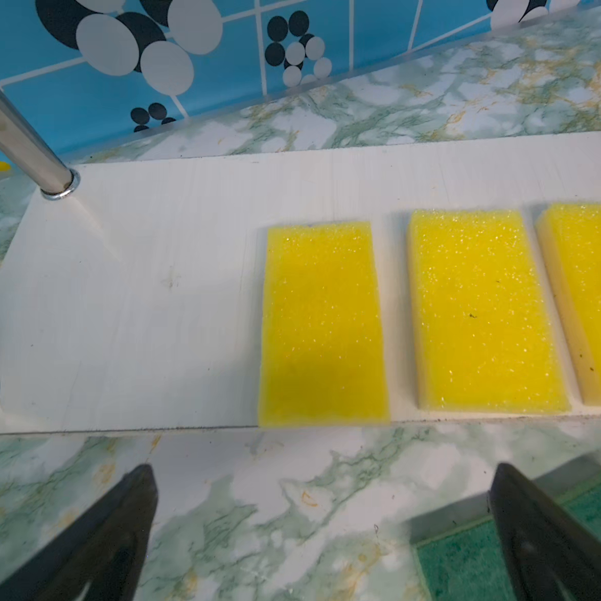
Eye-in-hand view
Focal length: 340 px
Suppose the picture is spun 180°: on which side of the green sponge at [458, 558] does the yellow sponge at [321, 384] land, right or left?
Right.
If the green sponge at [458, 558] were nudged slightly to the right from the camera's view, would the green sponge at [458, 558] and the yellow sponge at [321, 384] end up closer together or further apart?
Further apart.
